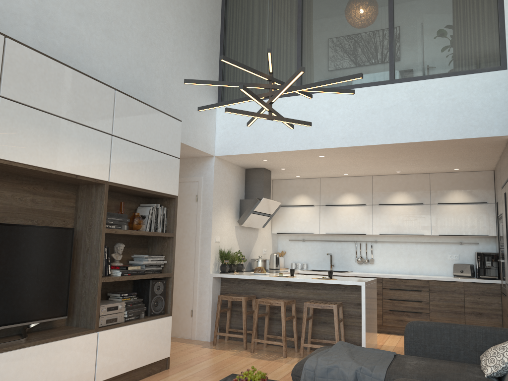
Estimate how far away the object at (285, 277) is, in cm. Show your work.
Opposite edges: (272, 276), (297, 276)
Real size ~ 30.5 cm
Size in the image = 297 - 272 = 25 px
Focal length ~ 440 px
Depth = focal length * real size / size in the image = 440 * 30.5 / 25 = 536.8 cm
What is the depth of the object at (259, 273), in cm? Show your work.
Opposite edges: (250, 273), (269, 274)
Real size ~ 25.0 cm
Size in the image = sqrt((269 - 250)**2 + (274 - 273)**2) = 19 px
Depth = focal length * real size / size in the image = 440 * 25.0 / 19 = 578.9 cm
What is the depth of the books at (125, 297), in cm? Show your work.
Opposite edges: (109, 298), (137, 297)
Real size ~ 25.7 cm
Size in the image = sqrt((137 - 109)**2 + (298 - 297)**2) = 28 px
Depth = focal length * real size / size in the image = 440 * 25.7 / 28 = 403.9 cm
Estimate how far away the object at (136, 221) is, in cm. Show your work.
Opposite edges: (135, 212), (135, 230)
Real size ~ 16.6 cm
Size in the image = 230 - 212 = 18 px
Depth = focal length * real size / size in the image = 440 * 16.6 / 18 = 405.8 cm
